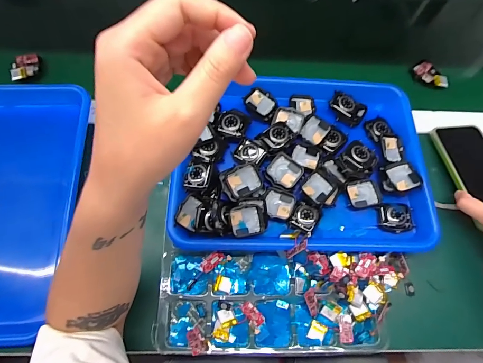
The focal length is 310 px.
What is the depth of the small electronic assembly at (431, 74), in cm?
50.9
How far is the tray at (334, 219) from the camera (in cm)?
42.0
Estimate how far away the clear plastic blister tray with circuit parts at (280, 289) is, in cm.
37.2
